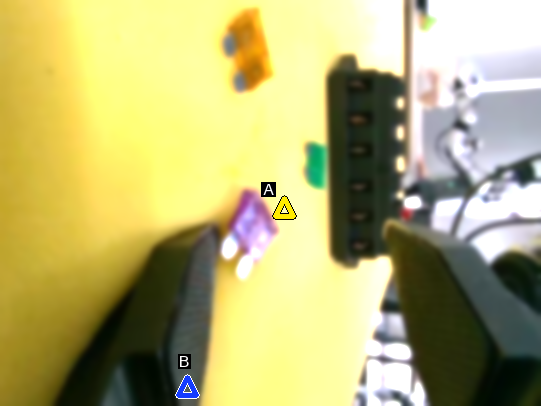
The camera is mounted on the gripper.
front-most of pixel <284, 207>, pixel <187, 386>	pixel <187, 386>
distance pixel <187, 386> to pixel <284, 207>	8 cm
